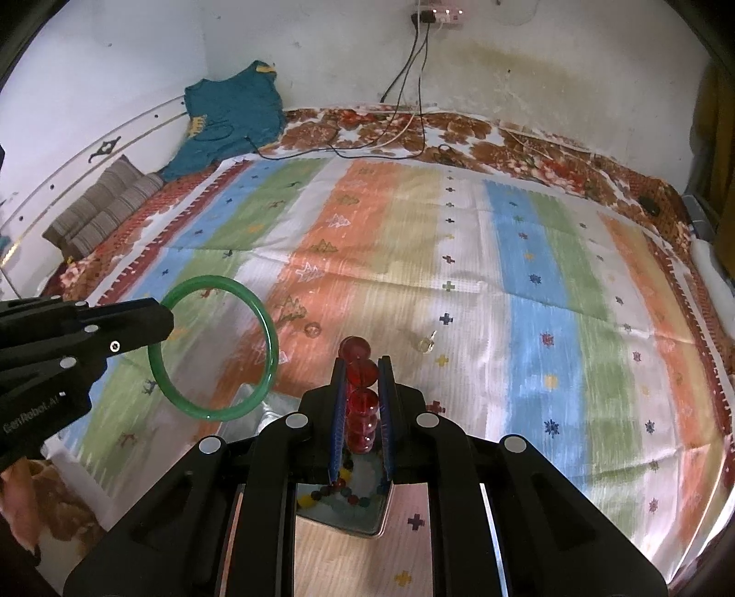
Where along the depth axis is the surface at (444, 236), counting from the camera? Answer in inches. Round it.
The depth is 17 in.
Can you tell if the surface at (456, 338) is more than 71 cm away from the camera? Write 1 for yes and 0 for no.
0
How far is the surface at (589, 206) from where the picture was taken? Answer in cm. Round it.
Roughly 55 cm.
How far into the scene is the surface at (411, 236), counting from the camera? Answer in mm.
It's 442 mm away.
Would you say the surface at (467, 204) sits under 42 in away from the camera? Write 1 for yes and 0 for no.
1
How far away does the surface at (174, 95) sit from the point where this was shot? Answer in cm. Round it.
Around 70 cm.
